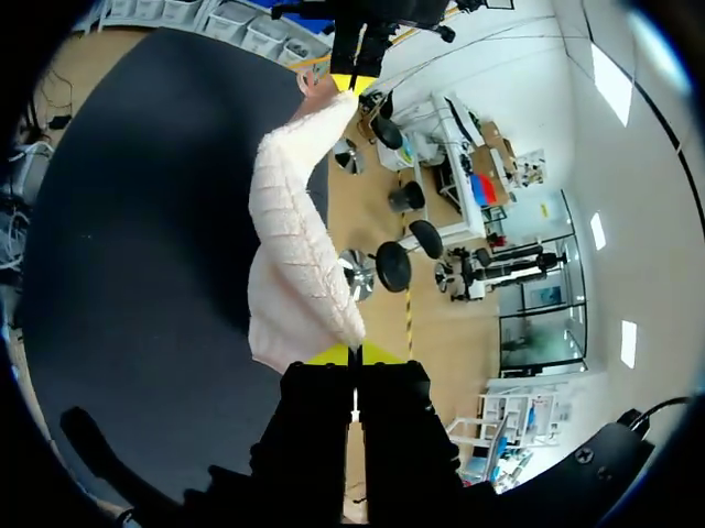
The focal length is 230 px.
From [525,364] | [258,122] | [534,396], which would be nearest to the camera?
[258,122]

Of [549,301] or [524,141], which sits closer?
[524,141]

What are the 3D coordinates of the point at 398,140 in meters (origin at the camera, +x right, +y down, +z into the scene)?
(0.288, -0.873, 1.488)

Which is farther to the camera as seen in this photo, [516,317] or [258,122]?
[516,317]

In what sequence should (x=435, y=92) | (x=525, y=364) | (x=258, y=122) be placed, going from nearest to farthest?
1. (x=258, y=122)
2. (x=435, y=92)
3. (x=525, y=364)

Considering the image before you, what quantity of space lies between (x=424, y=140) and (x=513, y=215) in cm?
309.2

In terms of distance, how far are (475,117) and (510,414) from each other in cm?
389.0

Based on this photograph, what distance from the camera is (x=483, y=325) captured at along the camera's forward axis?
10.576ft

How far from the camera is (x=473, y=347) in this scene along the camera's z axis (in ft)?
9.220

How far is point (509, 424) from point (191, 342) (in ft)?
13.057

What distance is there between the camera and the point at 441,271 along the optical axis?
2426mm

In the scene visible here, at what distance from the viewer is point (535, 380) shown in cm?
249.8

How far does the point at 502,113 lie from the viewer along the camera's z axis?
77.28 inches

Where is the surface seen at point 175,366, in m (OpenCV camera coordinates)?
(-0.292, 0.168, 0.256)

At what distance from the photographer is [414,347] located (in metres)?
1.891

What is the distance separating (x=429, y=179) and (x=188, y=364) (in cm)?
297.7

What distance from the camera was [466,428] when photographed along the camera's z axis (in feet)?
7.802

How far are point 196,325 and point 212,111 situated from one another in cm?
44.1

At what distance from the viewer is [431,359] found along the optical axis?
204.4cm

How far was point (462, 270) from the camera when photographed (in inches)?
93.46

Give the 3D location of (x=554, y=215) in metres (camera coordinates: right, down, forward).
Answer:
(4.009, -0.954, 3.395)

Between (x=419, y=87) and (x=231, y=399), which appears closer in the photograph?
(x=231, y=399)

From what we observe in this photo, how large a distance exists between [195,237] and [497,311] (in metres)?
4.859
